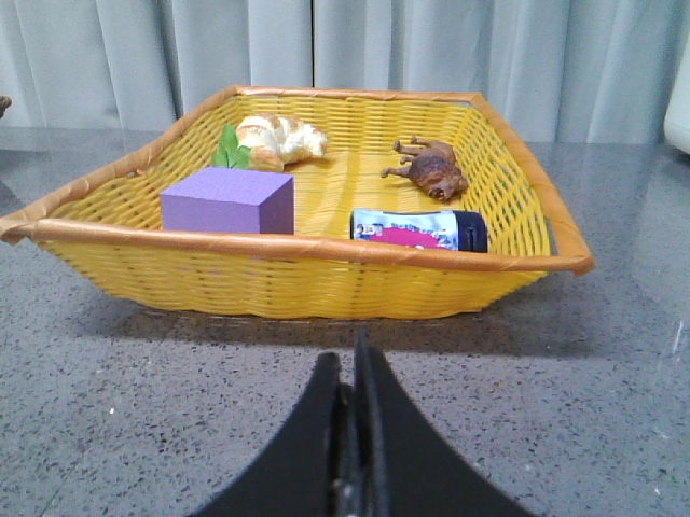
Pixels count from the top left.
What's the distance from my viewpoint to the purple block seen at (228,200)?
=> It's about 11.4 in away.
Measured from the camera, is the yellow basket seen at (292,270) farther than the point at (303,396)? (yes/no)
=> yes
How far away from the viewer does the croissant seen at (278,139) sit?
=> Roughly 20.6 in.
